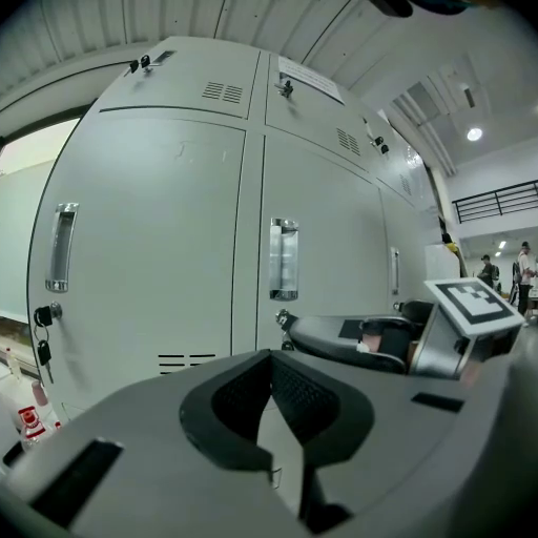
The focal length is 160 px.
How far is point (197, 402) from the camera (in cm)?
5.2
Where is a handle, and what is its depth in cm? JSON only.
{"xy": [284, 259], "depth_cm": 21.0}
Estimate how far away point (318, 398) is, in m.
0.065
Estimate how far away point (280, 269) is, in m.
0.207
